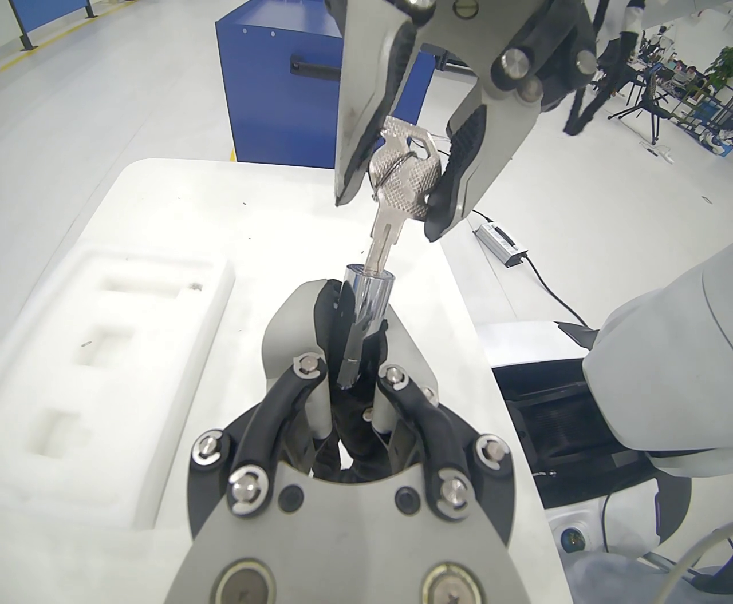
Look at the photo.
Which is farther out, point <228, 233> or point <190, 129>? Reply in plain English.
=> Looks like point <190, 129>.
For this image, is point <471, 233> less than 0.7 metres away from the camera?
=> No
Taking depth into account, what's the distance between point <504, 64> and point <631, 166>? Reply in plain English.
=> 4.0 metres
